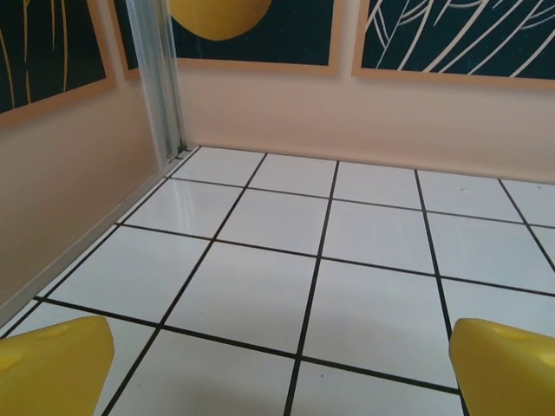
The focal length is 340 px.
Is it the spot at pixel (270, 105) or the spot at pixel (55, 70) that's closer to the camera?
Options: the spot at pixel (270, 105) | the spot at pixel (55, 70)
the spot at pixel (55, 70)

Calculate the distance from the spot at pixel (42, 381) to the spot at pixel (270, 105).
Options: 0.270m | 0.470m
0.470m

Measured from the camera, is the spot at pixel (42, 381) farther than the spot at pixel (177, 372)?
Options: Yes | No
No

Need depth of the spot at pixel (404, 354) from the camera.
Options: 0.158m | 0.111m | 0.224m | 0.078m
0.224m

